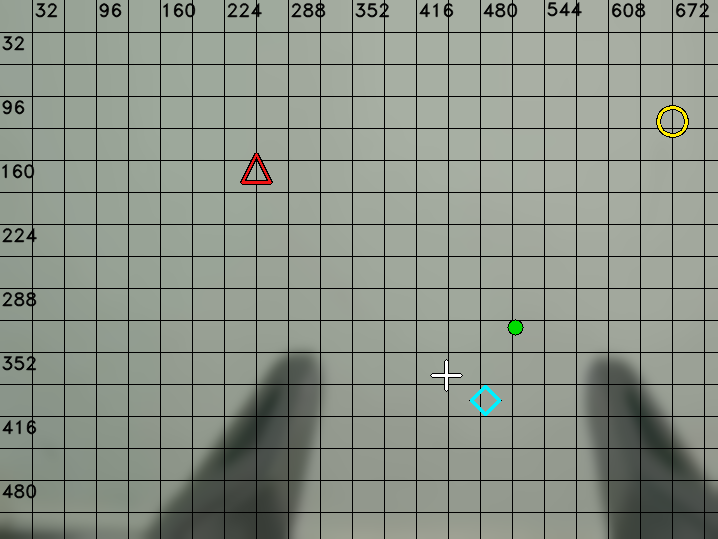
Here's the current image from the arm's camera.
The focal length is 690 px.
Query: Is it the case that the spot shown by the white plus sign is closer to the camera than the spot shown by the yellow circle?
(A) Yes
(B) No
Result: B
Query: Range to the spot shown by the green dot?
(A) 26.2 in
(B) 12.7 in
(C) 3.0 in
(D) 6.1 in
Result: A
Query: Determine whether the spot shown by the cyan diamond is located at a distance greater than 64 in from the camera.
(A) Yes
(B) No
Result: B
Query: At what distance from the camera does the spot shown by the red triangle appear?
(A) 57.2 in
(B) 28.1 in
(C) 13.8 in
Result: B
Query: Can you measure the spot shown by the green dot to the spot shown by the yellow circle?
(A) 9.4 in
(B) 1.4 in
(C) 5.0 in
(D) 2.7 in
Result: A
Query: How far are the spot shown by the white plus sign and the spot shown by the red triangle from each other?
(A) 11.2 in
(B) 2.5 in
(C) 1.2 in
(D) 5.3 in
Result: A
